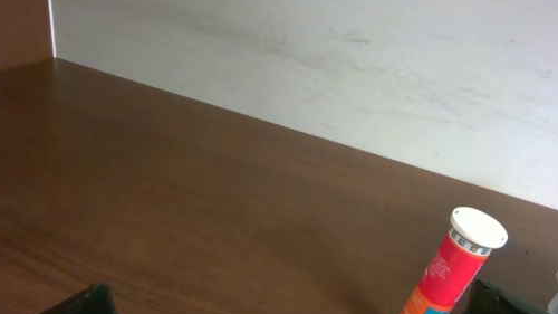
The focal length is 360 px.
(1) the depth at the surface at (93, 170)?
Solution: 0.417 metres
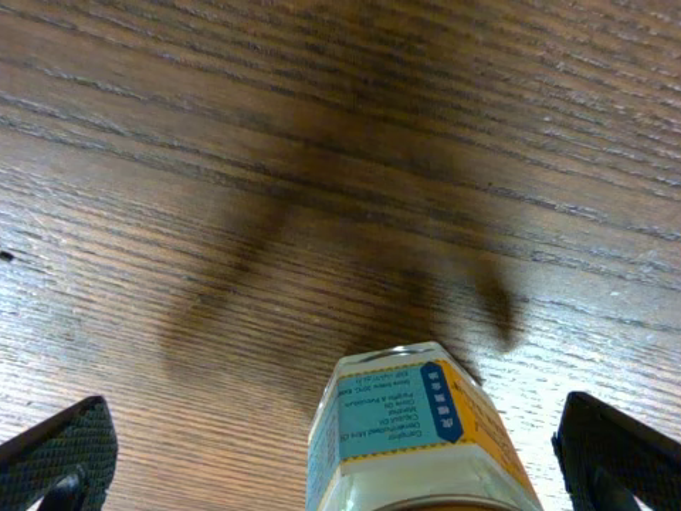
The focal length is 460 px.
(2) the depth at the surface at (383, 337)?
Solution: 0.107 metres
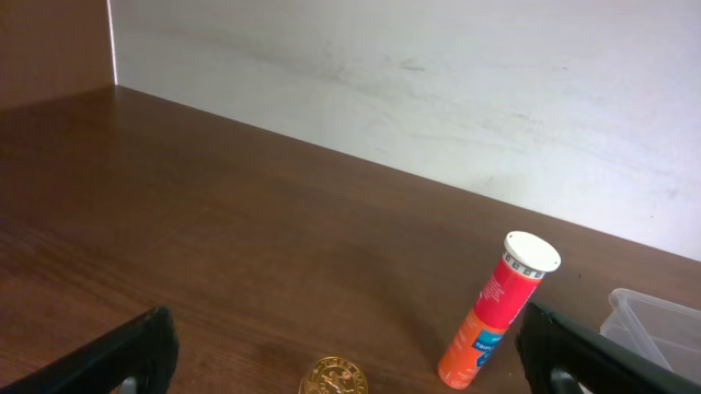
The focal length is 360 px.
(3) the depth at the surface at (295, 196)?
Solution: 0.474 metres
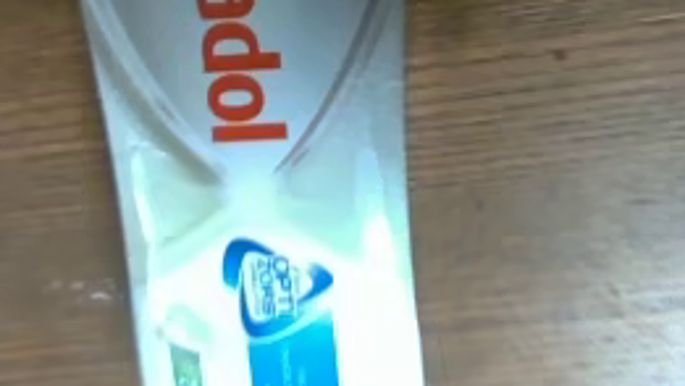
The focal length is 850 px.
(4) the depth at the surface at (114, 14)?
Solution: 0.124 metres
